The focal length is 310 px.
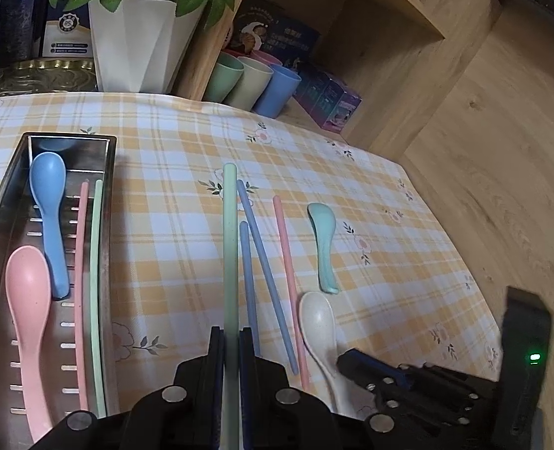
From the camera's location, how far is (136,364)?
172 millimetres

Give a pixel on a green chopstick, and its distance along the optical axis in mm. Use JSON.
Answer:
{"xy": [230, 244], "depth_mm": 148}

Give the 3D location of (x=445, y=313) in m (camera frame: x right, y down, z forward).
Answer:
(0.261, 0.124, 0.402)

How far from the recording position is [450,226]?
0.623 metres

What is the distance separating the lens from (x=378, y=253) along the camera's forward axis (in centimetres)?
40.2

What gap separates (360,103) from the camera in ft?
2.233

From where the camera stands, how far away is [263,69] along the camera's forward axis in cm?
52.4

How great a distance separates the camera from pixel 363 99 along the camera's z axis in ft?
2.208

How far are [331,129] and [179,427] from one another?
0.730 m

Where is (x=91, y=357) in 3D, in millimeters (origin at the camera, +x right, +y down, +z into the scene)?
(-118, 85, 158)

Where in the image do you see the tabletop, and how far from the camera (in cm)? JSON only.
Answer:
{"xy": [172, 234], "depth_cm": 26.1}

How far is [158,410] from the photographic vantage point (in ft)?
0.209

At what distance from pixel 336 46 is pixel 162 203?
70.8cm

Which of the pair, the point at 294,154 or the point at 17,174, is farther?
the point at 294,154

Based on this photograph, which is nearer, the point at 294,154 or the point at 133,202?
the point at 133,202

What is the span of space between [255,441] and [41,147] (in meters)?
0.297

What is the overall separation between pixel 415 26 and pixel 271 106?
390mm

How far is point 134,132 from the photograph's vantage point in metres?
0.340

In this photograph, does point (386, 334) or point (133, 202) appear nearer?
point (133, 202)
